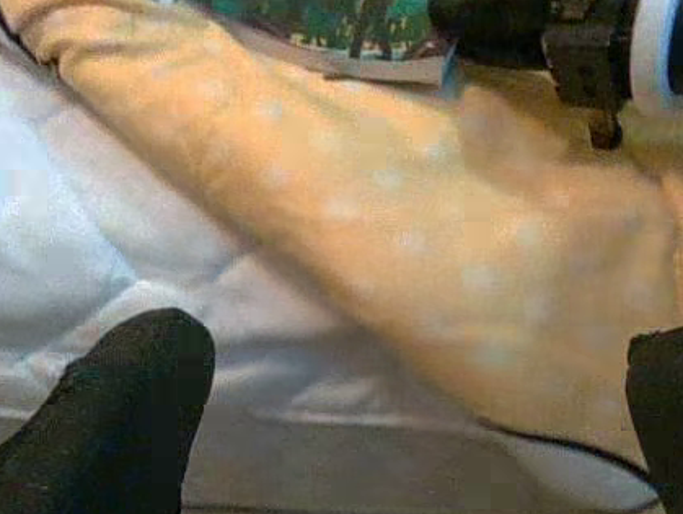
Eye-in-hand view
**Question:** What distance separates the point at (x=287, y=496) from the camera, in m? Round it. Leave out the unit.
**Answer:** 0.47

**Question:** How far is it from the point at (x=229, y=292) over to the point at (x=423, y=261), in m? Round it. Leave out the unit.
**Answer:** 0.09

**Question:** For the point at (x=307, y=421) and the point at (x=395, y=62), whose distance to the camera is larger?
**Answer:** point at (x=307, y=421)

